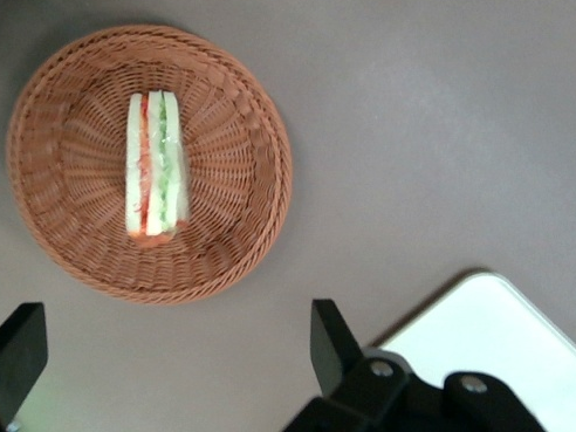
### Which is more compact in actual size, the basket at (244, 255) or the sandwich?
the sandwich

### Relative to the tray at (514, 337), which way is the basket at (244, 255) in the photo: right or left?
left

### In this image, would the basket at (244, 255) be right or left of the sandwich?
right

